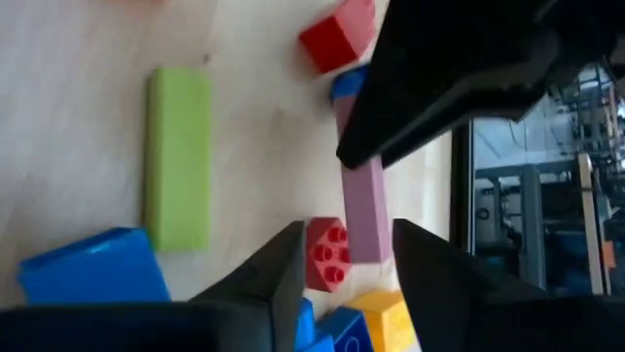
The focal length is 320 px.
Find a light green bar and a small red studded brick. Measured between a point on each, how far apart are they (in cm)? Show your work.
Light green bar: pixel (178, 155), depth ≈ 12.8 cm
Small red studded brick: pixel (327, 255), depth ≈ 18.1 cm
Difference in the image plane ≈ 8.2 cm
Depth difference = 18.1 − 12.8 = 5.3 cm
Distance = √(difference in the image plane² + depth difference²) = √(8.2² + 5.3²) = 9.8 cm
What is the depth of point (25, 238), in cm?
10.4
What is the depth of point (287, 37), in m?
0.196
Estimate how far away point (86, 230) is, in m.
0.115
